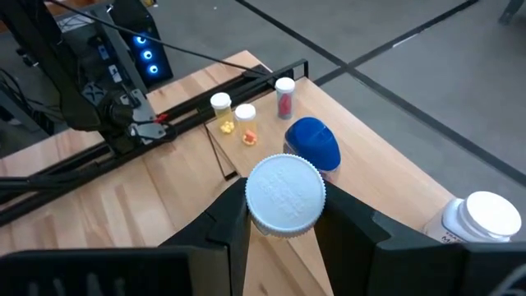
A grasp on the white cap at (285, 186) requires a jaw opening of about 26 mm.
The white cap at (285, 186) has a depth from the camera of 90 mm.
